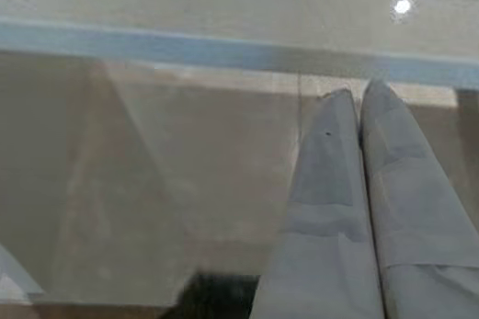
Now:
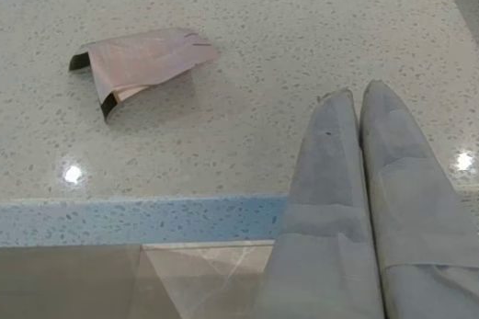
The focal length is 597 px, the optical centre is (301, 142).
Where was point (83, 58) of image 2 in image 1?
out of view
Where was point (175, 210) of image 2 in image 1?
[173, 42]
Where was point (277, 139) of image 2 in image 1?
[245, 0]
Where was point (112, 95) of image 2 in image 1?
out of view
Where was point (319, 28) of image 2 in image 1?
out of view
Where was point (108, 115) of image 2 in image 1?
out of view
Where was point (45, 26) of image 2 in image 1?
out of view
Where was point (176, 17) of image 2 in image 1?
out of view
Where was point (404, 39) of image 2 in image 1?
out of view
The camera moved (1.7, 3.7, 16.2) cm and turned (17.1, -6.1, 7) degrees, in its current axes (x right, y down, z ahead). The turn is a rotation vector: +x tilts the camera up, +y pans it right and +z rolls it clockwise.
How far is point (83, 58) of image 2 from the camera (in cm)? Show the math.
Same point in image 1: out of view, so can't triangulate
Depth: about 38.7 cm
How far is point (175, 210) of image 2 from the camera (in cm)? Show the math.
Same point in image 1: (173, 42)
Lens distortion: small
Without the rotation = (173, 42) rotated by (-17.1, 6.1, -7) degrees = (239, 234)
Parallax in x = 239 - 175 = 64 px
Pixels from centre = 239 - 301 = -62 px
Depth = (focal length * move right - pixels from centre * move ahead) / parallax = (597 * 1.7 - (-62) * 16.2) / 64 = (1014.9 - (-1004.4)) / 64 = 2019.3 / 64 = 31.6 cm
